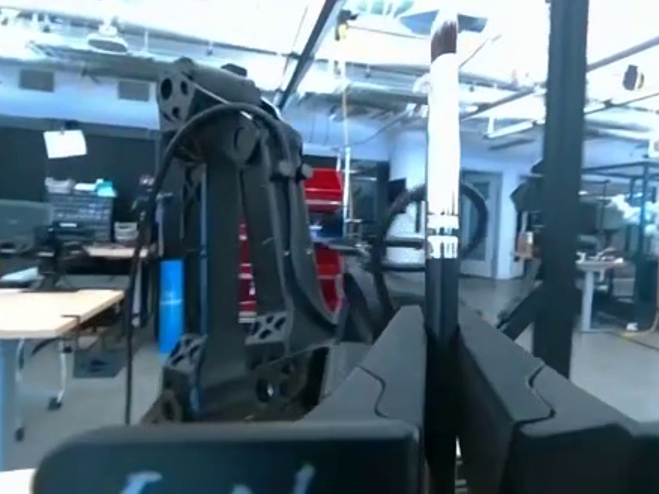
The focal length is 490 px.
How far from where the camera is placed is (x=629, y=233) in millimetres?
4389

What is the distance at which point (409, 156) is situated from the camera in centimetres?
464.8

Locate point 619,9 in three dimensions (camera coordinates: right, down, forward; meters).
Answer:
(2.195, -1.808, 3.418)

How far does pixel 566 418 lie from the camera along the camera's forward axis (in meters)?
0.057

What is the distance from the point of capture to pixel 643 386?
122.27 inches

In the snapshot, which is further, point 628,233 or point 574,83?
point 628,233

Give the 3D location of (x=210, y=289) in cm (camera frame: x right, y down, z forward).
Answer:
(-9.4, 3.4, 40.8)

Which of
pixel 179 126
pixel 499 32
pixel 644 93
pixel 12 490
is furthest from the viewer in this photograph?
pixel 644 93

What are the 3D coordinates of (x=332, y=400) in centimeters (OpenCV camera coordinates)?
(0.1, 2.1, 6.6)

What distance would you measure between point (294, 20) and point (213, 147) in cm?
384.8

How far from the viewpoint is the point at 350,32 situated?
13.547 ft

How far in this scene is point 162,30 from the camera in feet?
13.505

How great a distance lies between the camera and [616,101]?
427.5 cm

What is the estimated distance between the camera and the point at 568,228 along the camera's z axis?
48.7 centimetres

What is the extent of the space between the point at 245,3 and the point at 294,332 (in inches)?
164.56

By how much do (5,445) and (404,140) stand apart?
3770mm

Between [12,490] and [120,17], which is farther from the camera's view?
[120,17]

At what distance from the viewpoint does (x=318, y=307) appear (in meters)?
0.377

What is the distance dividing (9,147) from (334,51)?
2.754 meters

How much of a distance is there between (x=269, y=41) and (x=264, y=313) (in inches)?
162.04

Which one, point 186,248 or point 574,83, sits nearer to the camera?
point 186,248

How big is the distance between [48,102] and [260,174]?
4.794 m

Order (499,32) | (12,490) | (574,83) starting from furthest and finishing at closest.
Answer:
(499,32) → (12,490) → (574,83)
